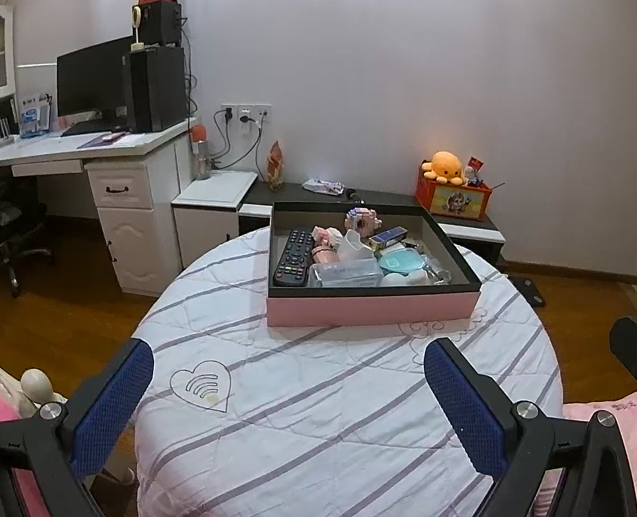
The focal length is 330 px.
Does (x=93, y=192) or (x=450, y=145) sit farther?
(x=450, y=145)

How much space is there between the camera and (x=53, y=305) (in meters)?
1.228

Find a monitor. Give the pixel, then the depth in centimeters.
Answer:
(94, 77), 115.6 centimeters

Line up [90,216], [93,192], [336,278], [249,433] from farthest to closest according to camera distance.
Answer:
[90,216]
[93,192]
[336,278]
[249,433]

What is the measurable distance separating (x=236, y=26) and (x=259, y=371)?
4.889ft

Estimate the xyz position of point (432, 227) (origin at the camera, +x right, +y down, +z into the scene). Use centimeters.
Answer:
(20.2, -5.4, 55.7)

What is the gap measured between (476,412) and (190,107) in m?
1.688

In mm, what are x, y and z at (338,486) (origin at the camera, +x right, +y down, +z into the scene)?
(23, 197, 234)

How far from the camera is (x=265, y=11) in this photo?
3.790ft

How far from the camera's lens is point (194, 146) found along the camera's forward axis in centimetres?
139.5

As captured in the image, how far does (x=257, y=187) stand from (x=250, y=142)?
0.775ft

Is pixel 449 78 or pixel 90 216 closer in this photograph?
pixel 449 78

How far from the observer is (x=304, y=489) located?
0.230 m

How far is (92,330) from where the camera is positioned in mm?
1162

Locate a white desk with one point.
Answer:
[92, 157]

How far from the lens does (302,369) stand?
13.52 inches

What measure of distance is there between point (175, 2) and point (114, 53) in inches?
15.42

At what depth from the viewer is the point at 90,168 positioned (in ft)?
3.389

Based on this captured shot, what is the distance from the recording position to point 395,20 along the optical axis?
115.9 centimetres
